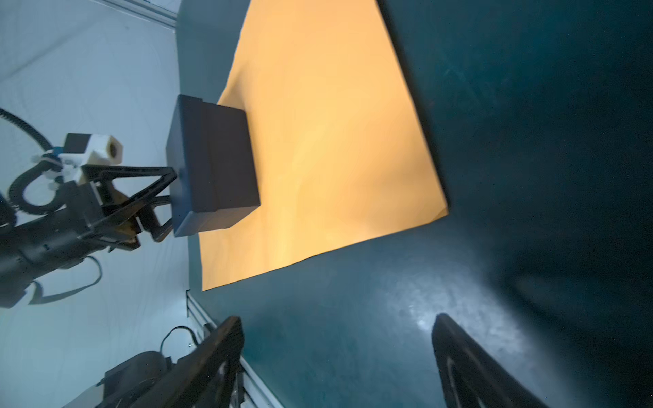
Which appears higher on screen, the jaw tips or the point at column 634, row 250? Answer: the point at column 634, row 250
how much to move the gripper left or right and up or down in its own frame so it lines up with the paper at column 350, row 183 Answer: right by 1.4 cm, then up by 2.3 cm
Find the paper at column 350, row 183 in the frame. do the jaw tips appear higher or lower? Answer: lower
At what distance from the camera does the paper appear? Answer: 16.8 cm
